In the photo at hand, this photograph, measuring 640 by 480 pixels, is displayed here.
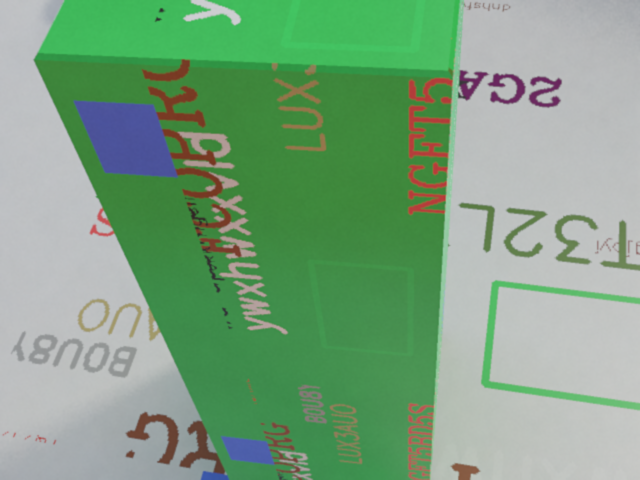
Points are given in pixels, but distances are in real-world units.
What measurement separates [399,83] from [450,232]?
0.757 ft

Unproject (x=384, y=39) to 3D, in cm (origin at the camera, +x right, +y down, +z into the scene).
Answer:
(1.0, -3.1, 13.2)

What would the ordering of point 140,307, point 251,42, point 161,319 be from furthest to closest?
point 140,307
point 161,319
point 251,42

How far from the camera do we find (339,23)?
5.33 inches

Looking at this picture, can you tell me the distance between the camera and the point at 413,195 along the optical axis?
0.151 meters

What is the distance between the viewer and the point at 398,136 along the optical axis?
139mm

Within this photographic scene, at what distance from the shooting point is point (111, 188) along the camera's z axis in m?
0.163

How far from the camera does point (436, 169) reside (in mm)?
144

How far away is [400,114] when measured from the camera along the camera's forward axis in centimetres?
13.5

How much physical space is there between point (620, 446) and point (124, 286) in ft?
0.665

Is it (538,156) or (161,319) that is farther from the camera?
(538,156)

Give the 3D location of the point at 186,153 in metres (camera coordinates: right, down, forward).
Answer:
(-0.024, -0.015, 0.151)

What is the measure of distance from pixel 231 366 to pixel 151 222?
2.39 inches

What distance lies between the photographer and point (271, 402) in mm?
232

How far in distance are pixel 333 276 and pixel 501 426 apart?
0.502 feet

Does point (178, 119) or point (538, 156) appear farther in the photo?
point (538, 156)

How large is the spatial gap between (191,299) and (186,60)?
7.3 cm

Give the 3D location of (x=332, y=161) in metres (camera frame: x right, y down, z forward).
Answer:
(0.002, -0.014, 0.146)

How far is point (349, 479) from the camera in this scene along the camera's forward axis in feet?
0.888

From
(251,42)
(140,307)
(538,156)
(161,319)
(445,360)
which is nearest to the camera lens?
(251,42)

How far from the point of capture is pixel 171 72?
135 millimetres

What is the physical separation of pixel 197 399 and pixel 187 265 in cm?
6.9
